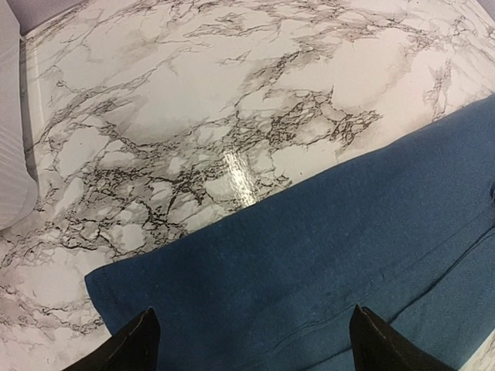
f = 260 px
Query: How far to go forward till I'm level with the blue cloth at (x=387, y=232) in inches? Round it. Number only.
Result: 4
Query: Left or right of the gripper: the blue cloth?
Result: right
